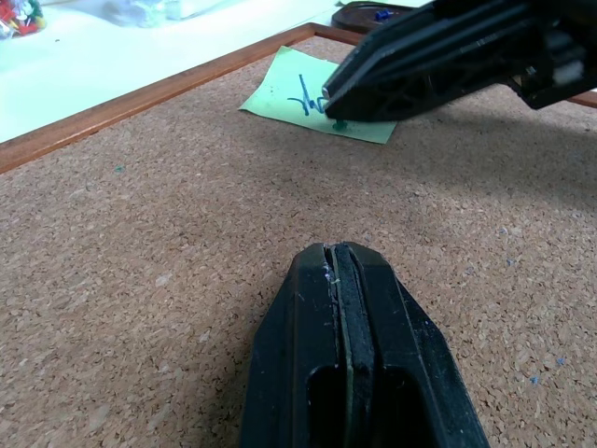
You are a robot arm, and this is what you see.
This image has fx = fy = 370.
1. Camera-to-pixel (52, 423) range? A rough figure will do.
81 mm
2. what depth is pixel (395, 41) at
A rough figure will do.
134 mm
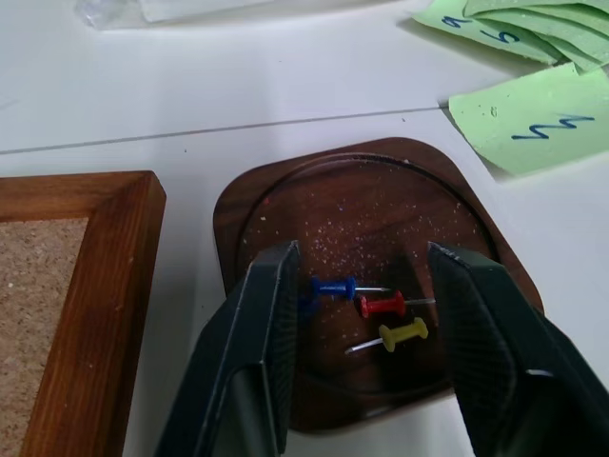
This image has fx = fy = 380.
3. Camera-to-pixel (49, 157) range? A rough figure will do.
155 mm
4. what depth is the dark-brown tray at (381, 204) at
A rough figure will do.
132 mm
